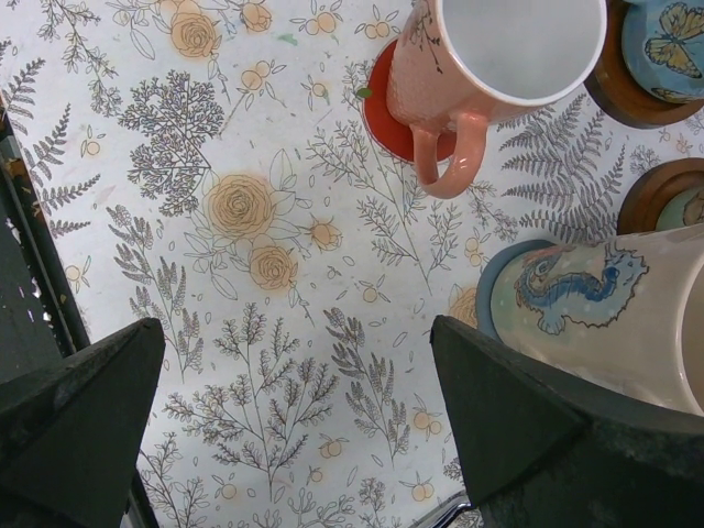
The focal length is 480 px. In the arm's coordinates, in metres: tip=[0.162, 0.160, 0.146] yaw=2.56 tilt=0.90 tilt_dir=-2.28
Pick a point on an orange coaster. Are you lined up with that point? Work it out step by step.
Orange coaster: pixel (389, 132)
Going straight down, the gripper lands at: (262, 303)
Offset right in the image ≈ 0.082 m
Offset up in the image ≈ 0.108 m
Image right, in the arm's axes = (cos(yaw), sin(yaw)) = (cos(2.56), sin(2.56)) = (-0.836, 0.549)
Image up, in the arm's axes = (-sin(yaw), cos(yaw)) = (-0.549, -0.836)
Move = offset right × image right + offset up × image up = 0.082 × (-0.836, 0.549) + 0.108 × (-0.549, -0.836) = (-0.128, -0.045) m
Target = tip + move = (0.162, 0.160) + (-0.128, -0.045) = (0.034, 0.115) m
Distance to move = √((-0.128)² + (-0.045)²) = 0.136 m
Lined up (within 0.02 m)? 0.136 ≥ 0.02, so no
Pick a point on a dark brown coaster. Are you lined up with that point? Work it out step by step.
Dark brown coaster: pixel (681, 175)
Going straight down, the gripper lands at: (262, 303)
Offset right in the image ≈ 0.296 m
Offset up in the image ≈ 0.085 m
Image right, in the arm's axes = (cos(yaw), sin(yaw)) = (cos(2.56), sin(2.56)) = (-0.836, 0.549)
Image up, in the arm's axes = (-sin(yaw), cos(yaw)) = (-0.549, -0.836)
Move = offset right × image right + offset up × image up = 0.296 × (-0.836, 0.549) + 0.085 × (-0.549, -0.836) = (-0.294, 0.091) m
Target = tip + move = (0.162, 0.160) + (-0.294, 0.091) = (-0.132, 0.251) m
Distance to move = √((-0.294)² + 0.091²) = 0.308 m
Lined up (within 0.02 m)? 0.308 ≥ 0.02, so no
